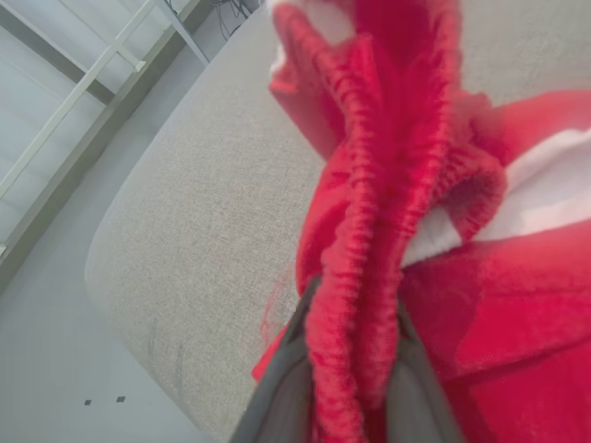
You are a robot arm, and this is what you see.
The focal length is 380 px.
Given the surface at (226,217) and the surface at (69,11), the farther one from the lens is the surface at (69,11).
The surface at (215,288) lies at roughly 26.5 centimetres from the camera.
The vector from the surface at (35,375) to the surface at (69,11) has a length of 146.5 centimetres.
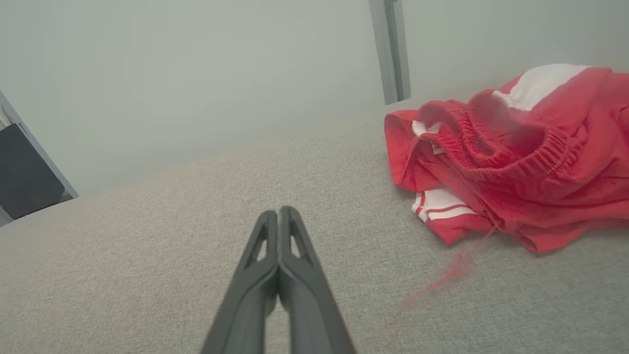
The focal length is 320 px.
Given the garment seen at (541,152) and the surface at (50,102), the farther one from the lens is the surface at (50,102).
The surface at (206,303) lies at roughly 25.8 centimetres from the camera.
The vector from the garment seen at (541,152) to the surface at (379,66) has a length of 66.0 centimetres.
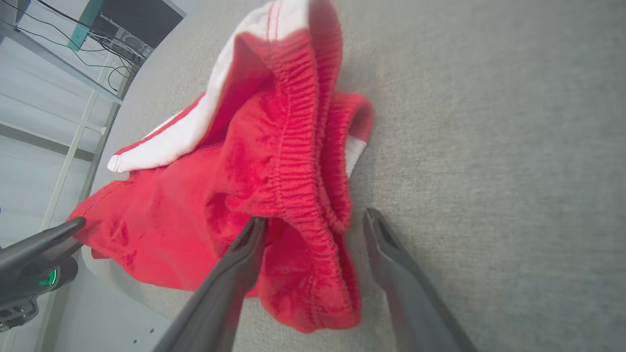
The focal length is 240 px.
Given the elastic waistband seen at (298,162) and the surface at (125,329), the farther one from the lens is the surface at (125,329).
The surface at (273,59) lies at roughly 9.0 centimetres from the camera.
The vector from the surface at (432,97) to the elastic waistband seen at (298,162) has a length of 6.6 centimetres.
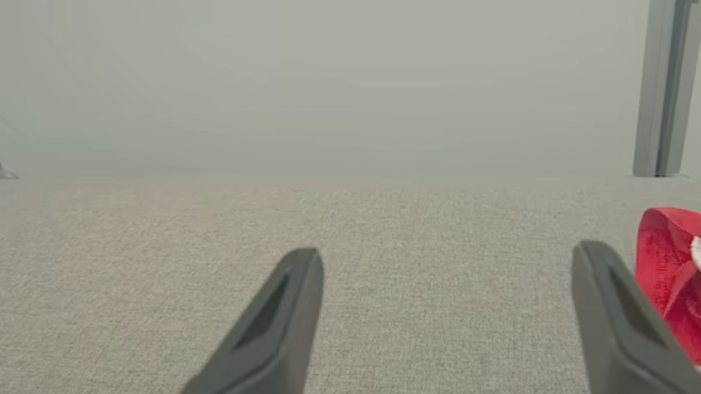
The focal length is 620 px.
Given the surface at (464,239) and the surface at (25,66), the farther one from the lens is the surface at (25,66).
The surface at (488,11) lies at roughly 78.8 centimetres from the camera.
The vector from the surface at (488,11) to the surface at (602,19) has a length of 14.6 centimetres.
